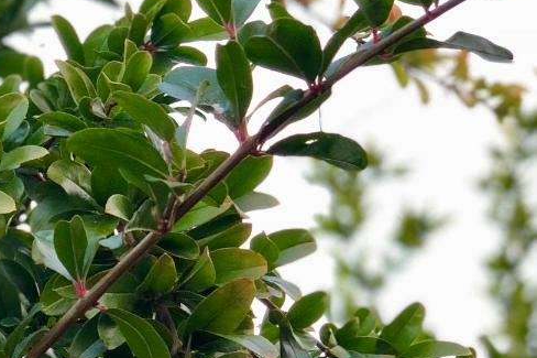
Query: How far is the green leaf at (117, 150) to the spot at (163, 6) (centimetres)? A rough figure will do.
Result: 18 cm
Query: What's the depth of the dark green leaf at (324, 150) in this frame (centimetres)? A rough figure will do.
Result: 72 cm
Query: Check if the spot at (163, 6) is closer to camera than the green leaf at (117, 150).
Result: No
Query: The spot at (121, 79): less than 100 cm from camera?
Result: Yes
